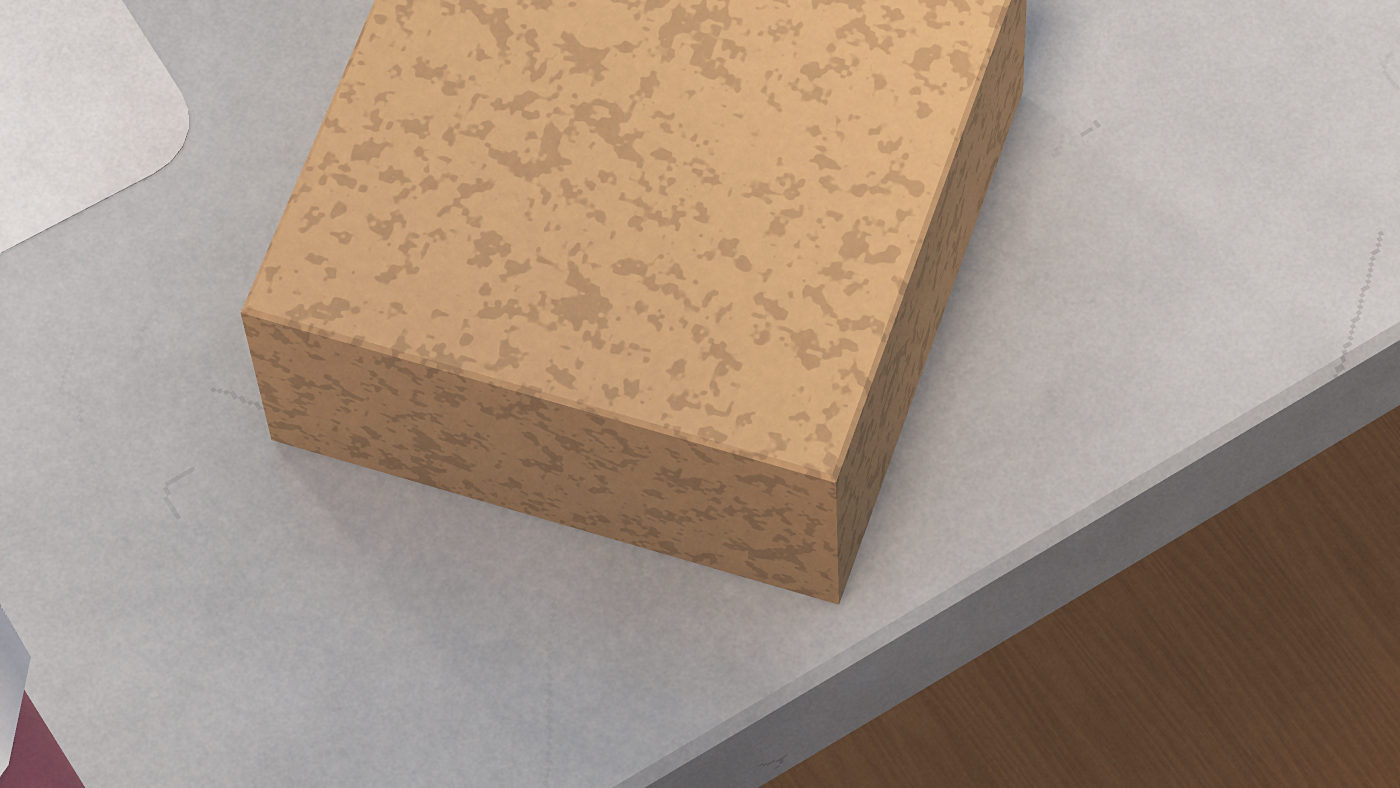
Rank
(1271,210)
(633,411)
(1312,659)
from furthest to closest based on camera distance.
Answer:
(1312,659)
(1271,210)
(633,411)

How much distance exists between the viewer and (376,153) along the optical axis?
784mm

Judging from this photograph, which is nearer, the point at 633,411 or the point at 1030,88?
the point at 633,411

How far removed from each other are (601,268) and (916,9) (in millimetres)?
67

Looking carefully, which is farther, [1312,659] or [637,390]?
[1312,659]

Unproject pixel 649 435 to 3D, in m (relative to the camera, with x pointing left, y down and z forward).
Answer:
(0.008, 0.006, 0.762)

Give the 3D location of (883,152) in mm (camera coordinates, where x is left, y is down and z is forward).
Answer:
(-28, -37, 781)

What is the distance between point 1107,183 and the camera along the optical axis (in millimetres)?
828

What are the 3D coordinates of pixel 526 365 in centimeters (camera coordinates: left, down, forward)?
(2.6, -0.4, 76.5)

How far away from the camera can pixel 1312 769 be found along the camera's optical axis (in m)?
1.432

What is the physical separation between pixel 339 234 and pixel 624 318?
47 mm

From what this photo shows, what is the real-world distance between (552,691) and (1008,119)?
124mm

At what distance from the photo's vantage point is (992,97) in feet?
2.635

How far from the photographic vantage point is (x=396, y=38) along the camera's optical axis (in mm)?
793

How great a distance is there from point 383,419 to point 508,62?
5.9 centimetres

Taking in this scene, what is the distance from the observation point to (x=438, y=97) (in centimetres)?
78.8

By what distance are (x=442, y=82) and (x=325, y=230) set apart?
31 millimetres

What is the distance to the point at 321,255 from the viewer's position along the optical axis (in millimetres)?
776

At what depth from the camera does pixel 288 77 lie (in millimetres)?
843

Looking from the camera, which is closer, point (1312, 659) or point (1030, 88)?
point (1030, 88)

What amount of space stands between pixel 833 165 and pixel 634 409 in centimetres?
5.2

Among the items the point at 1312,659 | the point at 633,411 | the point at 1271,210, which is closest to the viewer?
the point at 633,411

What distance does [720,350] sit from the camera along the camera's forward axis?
765mm
